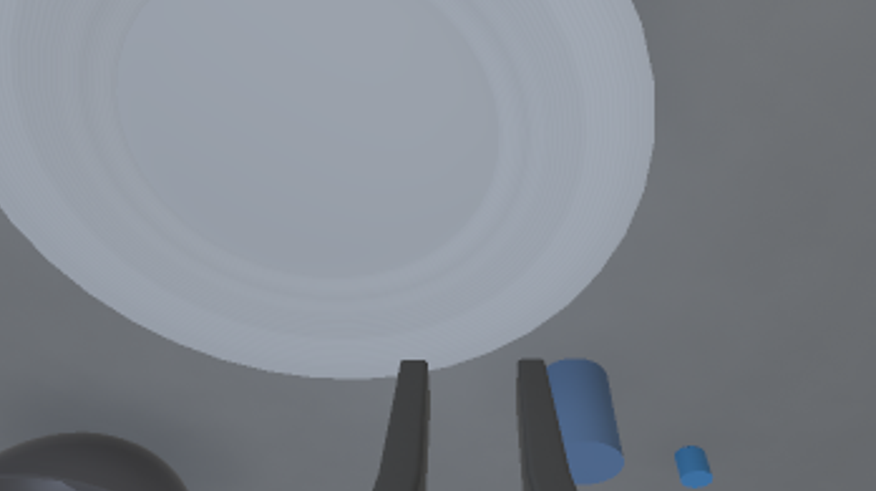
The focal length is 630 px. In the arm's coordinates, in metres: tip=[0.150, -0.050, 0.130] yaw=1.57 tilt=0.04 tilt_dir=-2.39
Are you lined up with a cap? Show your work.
Cap: at (693, 467)
Going straight down, the gripper lands at: (476, 128)
Error right in the picture ≈ 0.104 m
Error up in the picture ≈ -0.190 m
Picture right, in the arm's axes = (cos(yaw), sin(yaw)) = (cos(1.57), sin(1.57)) = (0.001, 1.000)
Picture up, in the arm's axes = (-sin(yaw), cos(yaw)) = (-1.000, 0.001)
Move = error right · picture right + error up · picture up = 0.104 · (0.001, 1.000) + (-0.190) · (-1.000, 0.001) = (0.190, 0.104) m
New position = tip + move = (0.150, -0.050) + (0.190, 0.104) = (0.340, 0.054) m
Distance to move = √(0.190² + 0.104²) = 0.217 m
Lined up (within 0.02 m)? 0.217 ≥ 0.02, so no
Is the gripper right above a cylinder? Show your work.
Cylinder: at (585, 419)
Going straight down, the gripper lands at: (476, 128)
Error right in the picture ≈ 0.043 m
Error up in the picture ≈ -0.123 m
Picture right, in the arm's axes = (cos(yaw), sin(yaw)) = (cos(1.57), sin(1.57)) = (0.001, 1.000)
Picture up, in the arm's axes = (-sin(yaw), cos(yaw)) = (-1.000, 0.001)
Move = error right · picture right + error up · picture up = 0.043 · (0.001, 1.000) + (-0.123) · (-1.000, 0.001) = (0.123, 0.043) m
New position = tip + move = (0.150, -0.050) + (0.123, 0.043) = (0.273, -0.007) m
Distance to move = √(0.123² + 0.043²) = 0.130 m
Lined up (within 0.02 m)? 0.130 ≥ 0.02, so no
